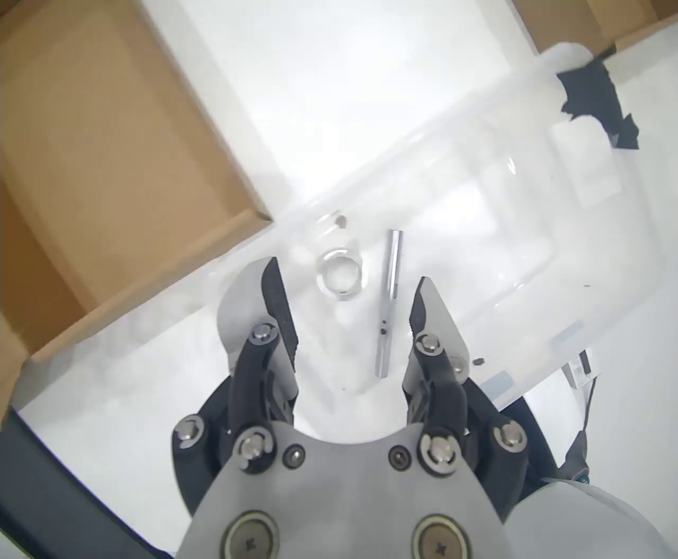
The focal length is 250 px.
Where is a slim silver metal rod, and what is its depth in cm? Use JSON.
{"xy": [389, 301], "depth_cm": 25.6}
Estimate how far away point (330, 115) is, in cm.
22.6
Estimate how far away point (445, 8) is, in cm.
21.7
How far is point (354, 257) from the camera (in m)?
0.246
